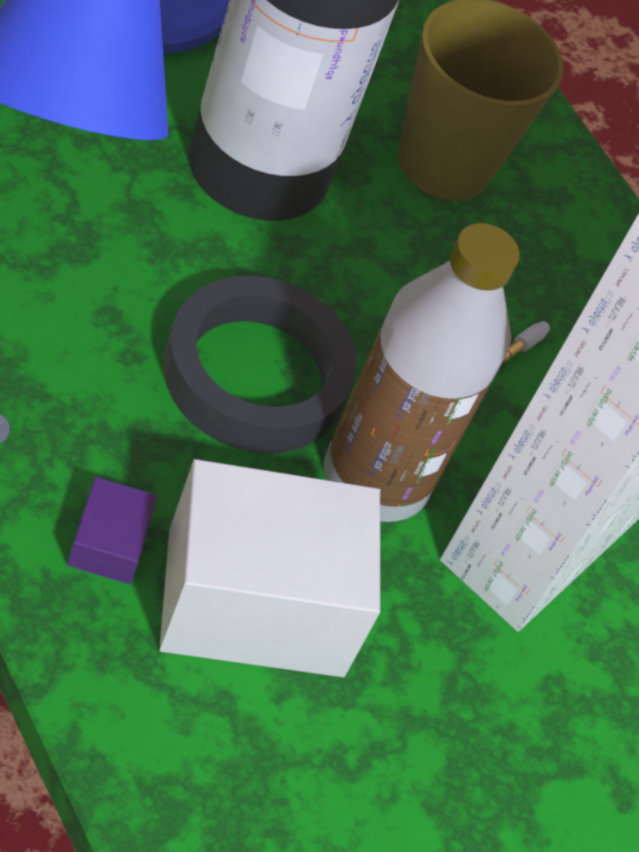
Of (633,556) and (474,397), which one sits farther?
(633,556)

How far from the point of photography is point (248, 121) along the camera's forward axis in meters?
1.062

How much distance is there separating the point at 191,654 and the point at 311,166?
0.309 m

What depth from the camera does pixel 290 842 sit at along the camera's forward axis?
897 mm

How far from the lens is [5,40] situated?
33.87 inches

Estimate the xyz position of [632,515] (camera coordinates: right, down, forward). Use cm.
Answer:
(16.9, 4.8, 102.4)

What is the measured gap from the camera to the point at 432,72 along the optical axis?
109.4 centimetres

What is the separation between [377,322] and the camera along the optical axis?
3.598 feet

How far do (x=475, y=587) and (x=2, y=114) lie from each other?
1.305 ft

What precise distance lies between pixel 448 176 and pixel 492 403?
0.154m

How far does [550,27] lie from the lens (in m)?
2.649

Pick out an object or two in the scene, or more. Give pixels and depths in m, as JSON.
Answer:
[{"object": "block", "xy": [112, 530], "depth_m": 0.944}, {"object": "plug", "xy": [527, 339], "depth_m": 1.104}]

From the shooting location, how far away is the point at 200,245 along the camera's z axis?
1.097 meters

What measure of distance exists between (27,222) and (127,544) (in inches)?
9.08

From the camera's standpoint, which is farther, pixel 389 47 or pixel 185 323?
pixel 389 47

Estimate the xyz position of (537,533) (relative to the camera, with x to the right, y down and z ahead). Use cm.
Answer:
(10.8, 5.4, 94.4)

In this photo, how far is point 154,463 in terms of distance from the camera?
1.002 meters

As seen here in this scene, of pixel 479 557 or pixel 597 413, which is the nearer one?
pixel 597 413
